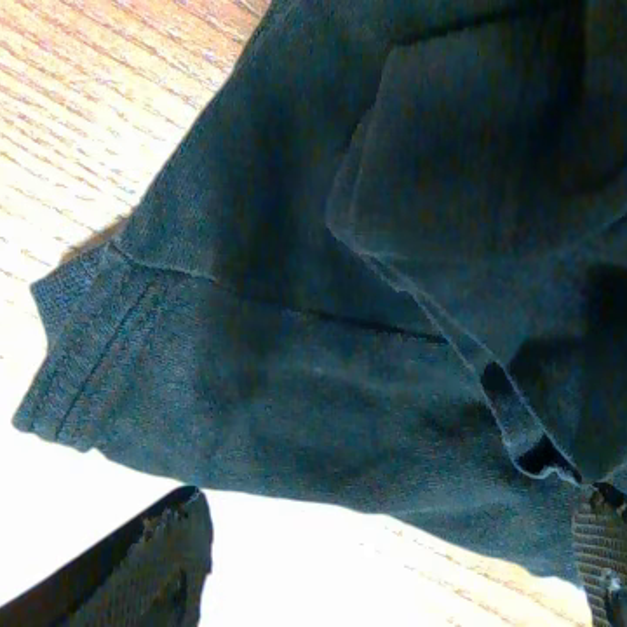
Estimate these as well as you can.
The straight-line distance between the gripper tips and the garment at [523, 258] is two inches.
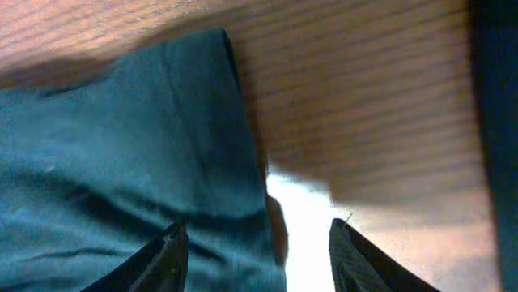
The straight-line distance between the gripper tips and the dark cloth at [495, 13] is four inches.
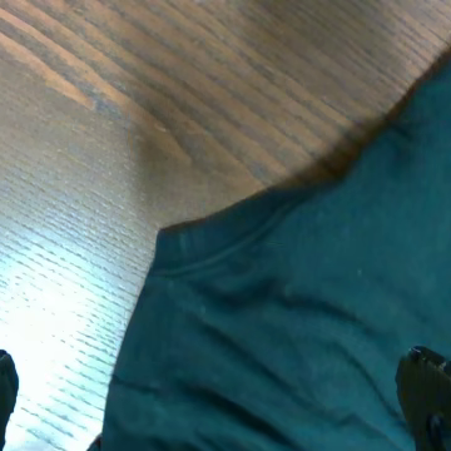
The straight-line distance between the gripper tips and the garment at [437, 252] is nine inches.
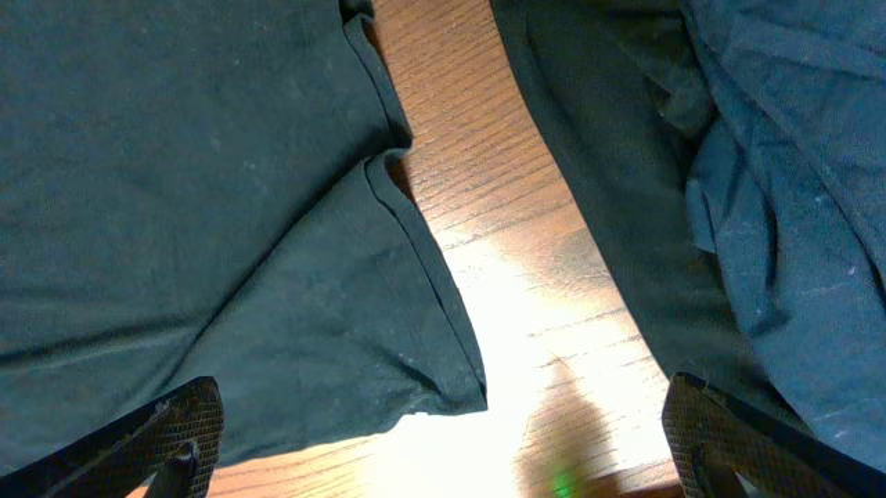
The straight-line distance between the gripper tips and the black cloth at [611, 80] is seven inches.
